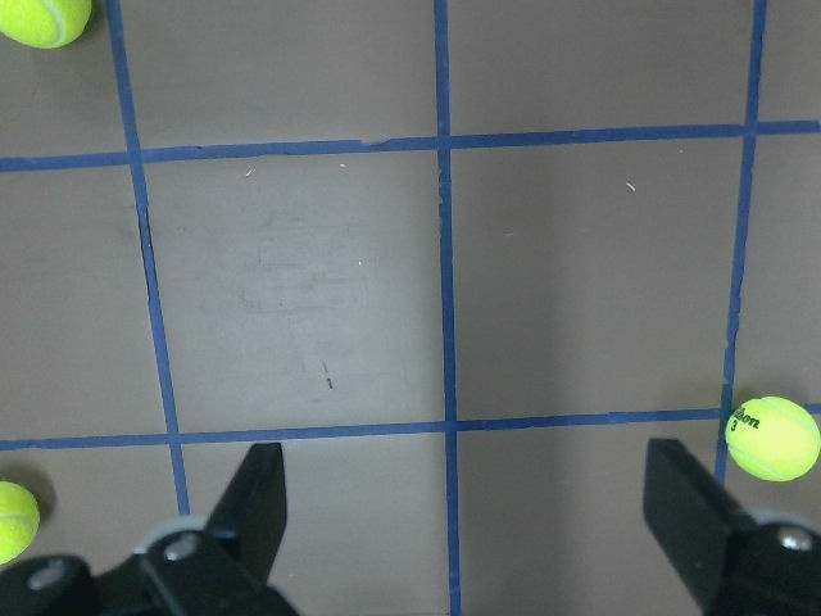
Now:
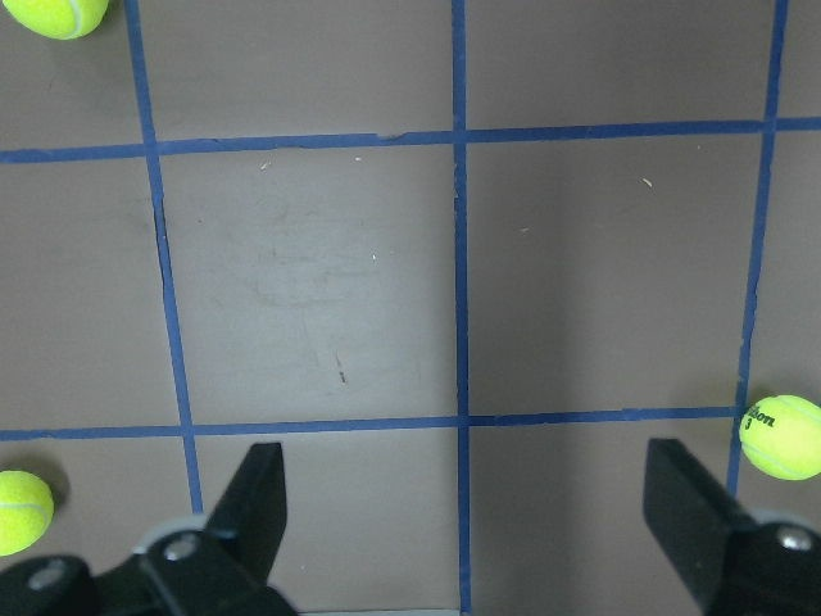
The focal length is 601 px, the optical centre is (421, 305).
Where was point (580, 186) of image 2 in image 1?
[564, 191]
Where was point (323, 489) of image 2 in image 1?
[312, 496]
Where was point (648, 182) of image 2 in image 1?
[631, 186]
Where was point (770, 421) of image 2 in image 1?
[755, 423]
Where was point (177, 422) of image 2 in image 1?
[164, 431]
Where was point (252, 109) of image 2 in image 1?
[236, 117]
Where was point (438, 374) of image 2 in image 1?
[425, 379]
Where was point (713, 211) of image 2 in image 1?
[696, 214]
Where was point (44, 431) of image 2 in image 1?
[29, 441]
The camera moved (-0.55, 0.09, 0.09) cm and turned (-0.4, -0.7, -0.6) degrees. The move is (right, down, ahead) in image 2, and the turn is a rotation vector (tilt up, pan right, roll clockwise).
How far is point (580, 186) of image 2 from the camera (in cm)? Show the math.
In image 1: (564, 191)
Lens distortion: small
Without the rotation = (564, 191) rotated by (0.4, 0.7, 0.6) degrees = (573, 188)
Shift in x = 573 − 580 = -7 px, too small to triangulate
Estimated depth ≈ 47.3 cm
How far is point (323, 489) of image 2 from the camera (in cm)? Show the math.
In image 1: (312, 496)
Lens distortion: small
Without the rotation = (312, 496) rotated by (0.4, 0.7, 0.6) degrees = (318, 490)
Shift in x = 318 − 323 = -5 px, too small to triangulate
Estimated depth ≈ 53.5 cm
